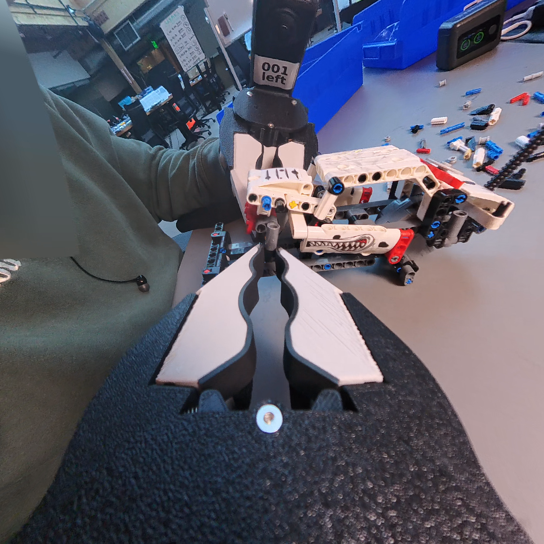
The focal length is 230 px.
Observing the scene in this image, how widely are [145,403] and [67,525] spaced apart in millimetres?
22

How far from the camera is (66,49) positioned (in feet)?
15.70

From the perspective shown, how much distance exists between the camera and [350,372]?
0.07m

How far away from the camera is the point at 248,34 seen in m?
2.25

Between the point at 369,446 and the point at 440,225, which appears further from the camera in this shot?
the point at 440,225

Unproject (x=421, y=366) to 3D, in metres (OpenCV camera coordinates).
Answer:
(0.044, 0.028, 0.068)

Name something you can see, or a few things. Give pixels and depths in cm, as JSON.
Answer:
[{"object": "grey connector", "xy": [272, 232], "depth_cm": 13.4}, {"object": "truck", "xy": [368, 206], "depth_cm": 17.0}, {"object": "table", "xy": [441, 323], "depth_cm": 15.5}]

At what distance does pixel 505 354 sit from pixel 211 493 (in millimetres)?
171

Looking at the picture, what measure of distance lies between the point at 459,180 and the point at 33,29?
7.47 meters

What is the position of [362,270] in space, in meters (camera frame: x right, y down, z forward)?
(0.083, -0.001, 0.209)

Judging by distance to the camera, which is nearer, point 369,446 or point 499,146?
point 369,446

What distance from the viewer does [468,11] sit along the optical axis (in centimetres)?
35.4

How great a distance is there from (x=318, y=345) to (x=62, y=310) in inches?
9.85

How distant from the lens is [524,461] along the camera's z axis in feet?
0.34

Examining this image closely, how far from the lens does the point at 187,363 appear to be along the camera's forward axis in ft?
0.22

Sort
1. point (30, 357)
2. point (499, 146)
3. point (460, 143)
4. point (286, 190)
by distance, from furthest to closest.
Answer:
point (460, 143)
point (499, 146)
point (30, 357)
point (286, 190)

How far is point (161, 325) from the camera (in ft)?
0.26

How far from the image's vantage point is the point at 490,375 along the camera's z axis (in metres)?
0.13
